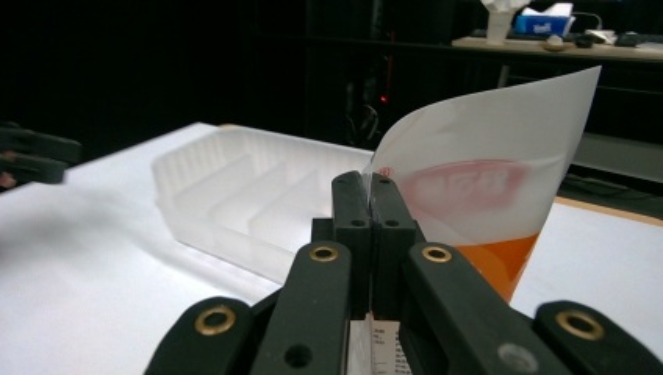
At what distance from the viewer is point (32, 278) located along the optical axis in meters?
0.33

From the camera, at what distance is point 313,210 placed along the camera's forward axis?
0.40 meters

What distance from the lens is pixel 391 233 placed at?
0.250 ft

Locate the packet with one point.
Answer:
(483,188)

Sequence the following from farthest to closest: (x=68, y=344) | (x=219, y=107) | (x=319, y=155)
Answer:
(x=219, y=107) → (x=319, y=155) → (x=68, y=344)

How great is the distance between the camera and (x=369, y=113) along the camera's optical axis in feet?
6.58

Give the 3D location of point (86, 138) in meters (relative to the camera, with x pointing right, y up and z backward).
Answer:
(-0.779, 0.156, -1.076)

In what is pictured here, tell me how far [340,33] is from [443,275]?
1.72m

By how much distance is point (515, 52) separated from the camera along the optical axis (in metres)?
0.95

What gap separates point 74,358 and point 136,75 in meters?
1.13

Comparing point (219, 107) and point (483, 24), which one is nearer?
point (219, 107)

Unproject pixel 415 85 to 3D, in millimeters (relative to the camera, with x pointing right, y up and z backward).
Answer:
(439, 532, -1769)

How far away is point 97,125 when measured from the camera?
1.09 metres

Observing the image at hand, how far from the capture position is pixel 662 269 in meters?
0.33

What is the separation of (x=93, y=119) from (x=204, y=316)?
4.202 ft

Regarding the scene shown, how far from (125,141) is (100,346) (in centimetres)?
109.8

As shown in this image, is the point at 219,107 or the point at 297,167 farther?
the point at 219,107

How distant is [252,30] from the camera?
4.687ft
